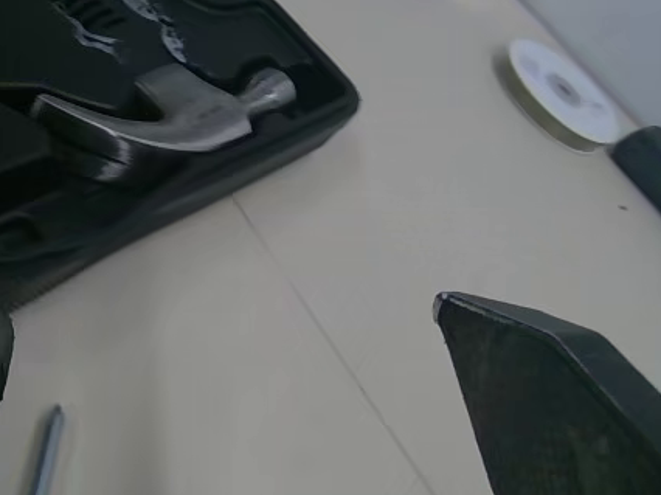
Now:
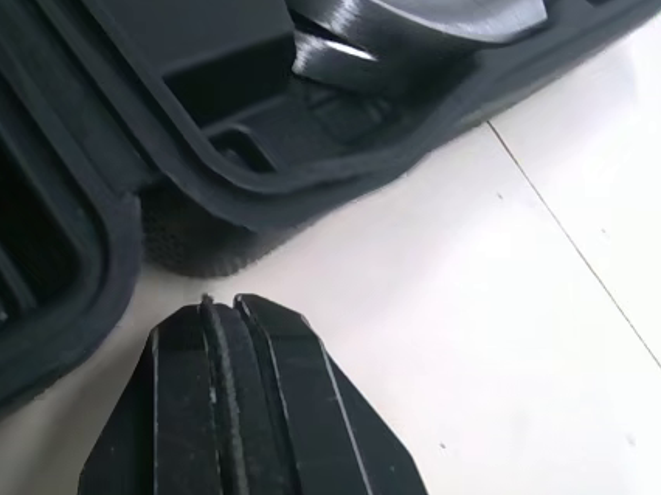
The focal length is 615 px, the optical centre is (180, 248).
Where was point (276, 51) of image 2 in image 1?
[42, 167]
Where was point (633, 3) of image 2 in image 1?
[314, 119]
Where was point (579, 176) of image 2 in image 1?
[291, 236]
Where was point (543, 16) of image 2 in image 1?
[248, 130]
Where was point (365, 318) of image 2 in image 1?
[112, 339]
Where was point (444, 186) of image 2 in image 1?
[185, 248]
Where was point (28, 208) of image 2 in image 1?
out of view
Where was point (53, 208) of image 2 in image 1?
out of view
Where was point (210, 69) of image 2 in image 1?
out of view
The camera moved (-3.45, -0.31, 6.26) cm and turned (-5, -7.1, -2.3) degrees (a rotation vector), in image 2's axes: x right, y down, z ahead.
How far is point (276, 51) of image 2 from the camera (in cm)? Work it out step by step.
In image 1: (42, 167)
Lens distortion: small
With the camera's turn undone = (42, 167) rotated by (5, 7.1, 2.3) degrees = (123, 110)
Parallax in x = 123 - 276 = -153 px
Pixels from centre = 123 - 180 = -57 px
Depth = (focal length · move right - pixels from centre · move ahead) / parallax = (615 · (-3.45) - (-57) · 6.26) / (-153) = (-2121.75 - (-356.82)) / (-153) = -1764.93 / (-153) = 11.5 cm
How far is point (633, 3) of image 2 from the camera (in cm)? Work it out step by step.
In image 1: (314, 119)
Lens distortion: too large to triangulate
Depth ≈ 15.1 cm
